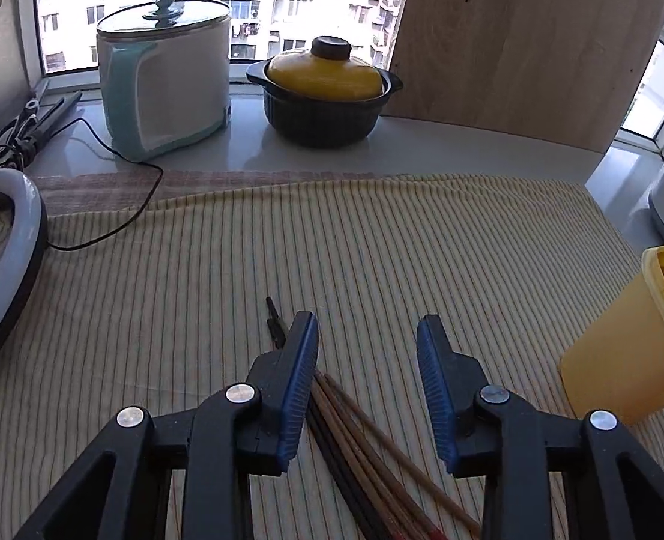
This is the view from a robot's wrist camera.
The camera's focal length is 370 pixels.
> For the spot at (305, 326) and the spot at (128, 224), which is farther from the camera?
the spot at (128, 224)
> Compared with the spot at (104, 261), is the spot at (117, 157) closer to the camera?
no
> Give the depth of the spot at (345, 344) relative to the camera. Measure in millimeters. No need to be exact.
273 millimetres
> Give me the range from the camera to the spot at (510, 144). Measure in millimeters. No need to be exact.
543 millimetres
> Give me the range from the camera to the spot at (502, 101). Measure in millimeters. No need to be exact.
518 millimetres
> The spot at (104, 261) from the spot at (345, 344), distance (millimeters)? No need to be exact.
216 millimetres
